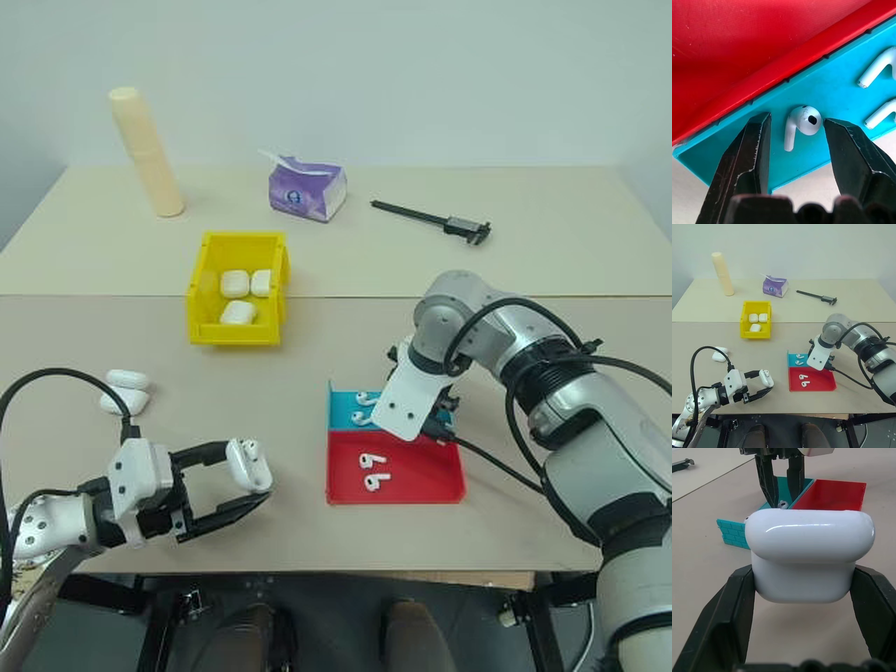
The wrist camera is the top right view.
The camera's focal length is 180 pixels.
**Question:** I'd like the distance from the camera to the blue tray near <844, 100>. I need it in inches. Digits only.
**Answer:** 4.1

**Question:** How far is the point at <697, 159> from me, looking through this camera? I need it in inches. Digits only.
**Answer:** 3.3

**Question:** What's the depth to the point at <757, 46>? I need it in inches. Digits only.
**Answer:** 3.6

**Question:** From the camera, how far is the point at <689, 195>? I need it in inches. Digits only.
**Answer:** 4.9

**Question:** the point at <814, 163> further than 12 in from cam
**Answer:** No.

